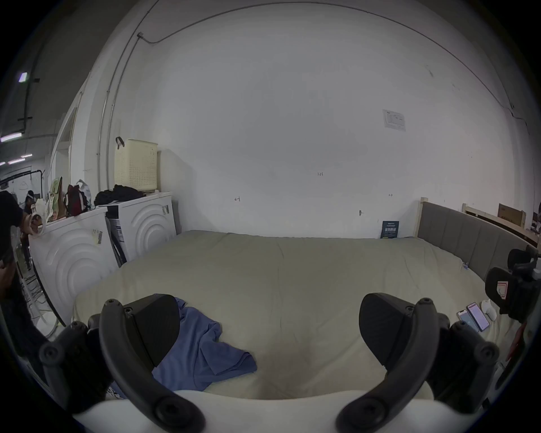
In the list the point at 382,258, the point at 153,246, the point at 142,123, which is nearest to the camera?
the point at 382,258

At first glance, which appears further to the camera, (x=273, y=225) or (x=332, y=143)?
(x=273, y=225)

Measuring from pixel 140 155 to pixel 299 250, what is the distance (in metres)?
1.49

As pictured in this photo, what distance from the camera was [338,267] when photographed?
0.72 meters

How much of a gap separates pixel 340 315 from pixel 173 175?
1.62 m

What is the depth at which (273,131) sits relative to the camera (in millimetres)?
1096

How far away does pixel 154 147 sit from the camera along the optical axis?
116.9 cm

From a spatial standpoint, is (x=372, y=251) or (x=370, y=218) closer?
(x=372, y=251)

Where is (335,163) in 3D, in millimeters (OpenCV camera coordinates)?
(480, -396, 1081)

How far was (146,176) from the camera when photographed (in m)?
1.13

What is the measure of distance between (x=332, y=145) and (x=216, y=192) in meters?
0.99

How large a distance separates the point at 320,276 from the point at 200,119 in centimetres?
148.3

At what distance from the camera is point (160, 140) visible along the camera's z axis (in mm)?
1256

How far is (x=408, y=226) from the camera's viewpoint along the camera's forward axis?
3.520 ft

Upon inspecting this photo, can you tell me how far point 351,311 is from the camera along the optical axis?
441 millimetres

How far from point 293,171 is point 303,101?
566 mm

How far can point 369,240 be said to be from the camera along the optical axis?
1039 millimetres

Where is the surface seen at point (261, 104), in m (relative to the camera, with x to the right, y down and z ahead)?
(-0.071, -0.882, 1.053)

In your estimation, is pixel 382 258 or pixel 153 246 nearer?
pixel 382 258

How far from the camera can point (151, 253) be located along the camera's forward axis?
814 millimetres

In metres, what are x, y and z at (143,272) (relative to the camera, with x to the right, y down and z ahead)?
(-0.641, 0.281, 0.610)

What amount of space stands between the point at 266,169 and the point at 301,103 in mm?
590

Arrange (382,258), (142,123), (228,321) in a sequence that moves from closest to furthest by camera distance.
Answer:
(228,321) < (382,258) < (142,123)
